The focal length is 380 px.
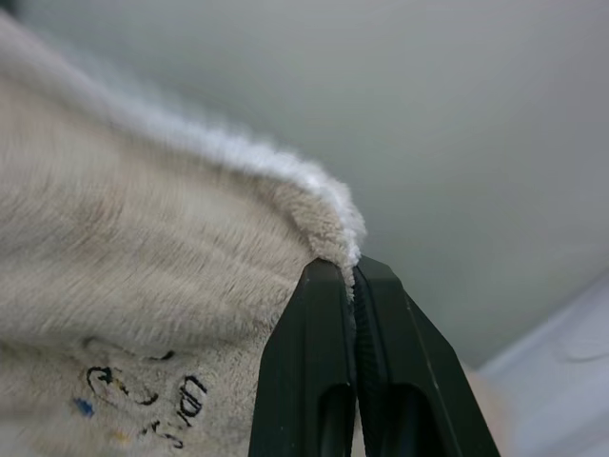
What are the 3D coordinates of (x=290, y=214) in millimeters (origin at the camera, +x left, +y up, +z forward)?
(2, 3, 97)

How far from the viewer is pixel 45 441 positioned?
124 mm

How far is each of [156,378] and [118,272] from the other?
3.5cm

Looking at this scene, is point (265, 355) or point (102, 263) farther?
point (102, 263)

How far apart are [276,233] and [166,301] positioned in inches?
1.32

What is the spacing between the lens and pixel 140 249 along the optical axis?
0.098 metres

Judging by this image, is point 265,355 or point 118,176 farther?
point 118,176

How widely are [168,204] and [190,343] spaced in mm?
38

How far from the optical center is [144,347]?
101mm

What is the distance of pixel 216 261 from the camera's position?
0.102 metres

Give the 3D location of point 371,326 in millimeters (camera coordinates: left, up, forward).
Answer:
(-14, -19, 73)

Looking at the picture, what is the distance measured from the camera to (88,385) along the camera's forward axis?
0.385ft

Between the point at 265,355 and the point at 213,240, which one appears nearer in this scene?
the point at 265,355

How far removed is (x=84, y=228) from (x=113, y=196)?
0.011 m

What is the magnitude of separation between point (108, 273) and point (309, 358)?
0.207ft

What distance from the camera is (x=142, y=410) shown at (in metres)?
0.114

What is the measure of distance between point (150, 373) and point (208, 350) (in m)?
0.021

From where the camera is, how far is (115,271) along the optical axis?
3.88 inches

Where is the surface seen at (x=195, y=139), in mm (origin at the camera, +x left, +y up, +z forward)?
(31, 26, 110)

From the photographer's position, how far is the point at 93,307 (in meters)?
0.094

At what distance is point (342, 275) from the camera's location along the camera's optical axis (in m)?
0.086
